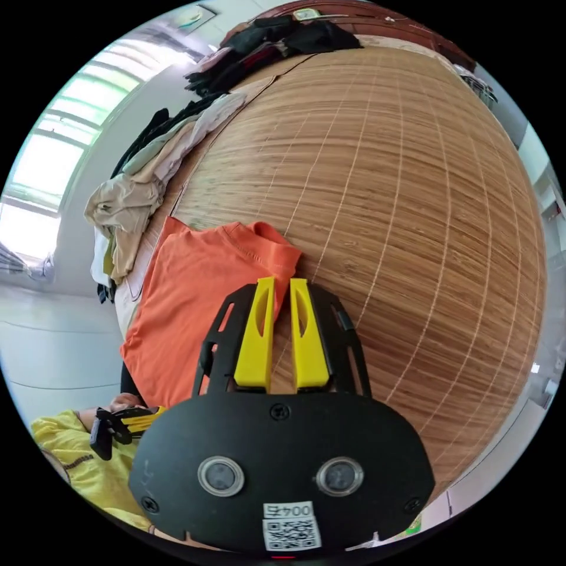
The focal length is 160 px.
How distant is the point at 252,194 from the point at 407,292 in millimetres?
231

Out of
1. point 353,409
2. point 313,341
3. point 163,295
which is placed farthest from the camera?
point 163,295

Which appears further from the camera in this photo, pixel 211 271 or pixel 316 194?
pixel 211 271

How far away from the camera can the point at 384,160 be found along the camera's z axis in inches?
5.69

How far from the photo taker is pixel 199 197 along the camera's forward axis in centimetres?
27.4

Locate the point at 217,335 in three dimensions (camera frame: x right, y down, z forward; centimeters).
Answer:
(-3.3, 2.4, 7.6)

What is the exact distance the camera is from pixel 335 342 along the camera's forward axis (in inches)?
2.88

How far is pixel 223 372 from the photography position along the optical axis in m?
0.061

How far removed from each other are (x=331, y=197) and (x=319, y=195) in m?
0.016

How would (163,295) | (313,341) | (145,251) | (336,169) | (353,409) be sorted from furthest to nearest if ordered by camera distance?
(145,251) → (163,295) → (336,169) → (313,341) → (353,409)

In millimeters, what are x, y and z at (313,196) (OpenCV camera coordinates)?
(36, -107, 178)

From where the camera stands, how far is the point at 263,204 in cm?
20.6

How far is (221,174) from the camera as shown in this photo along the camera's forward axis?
0.841ft

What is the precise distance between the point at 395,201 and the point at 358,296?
11.2 centimetres

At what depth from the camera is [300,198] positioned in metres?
0.184

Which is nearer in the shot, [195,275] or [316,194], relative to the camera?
[316,194]

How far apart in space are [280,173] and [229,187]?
9.8 centimetres

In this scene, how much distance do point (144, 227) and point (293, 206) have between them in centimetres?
49.1

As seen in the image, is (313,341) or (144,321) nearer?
(313,341)

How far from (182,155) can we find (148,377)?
1.873 feet

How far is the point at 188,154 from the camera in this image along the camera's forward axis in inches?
14.27

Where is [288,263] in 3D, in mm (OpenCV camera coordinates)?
(5, -23, 157)

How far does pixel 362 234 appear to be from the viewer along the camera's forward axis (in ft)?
0.497
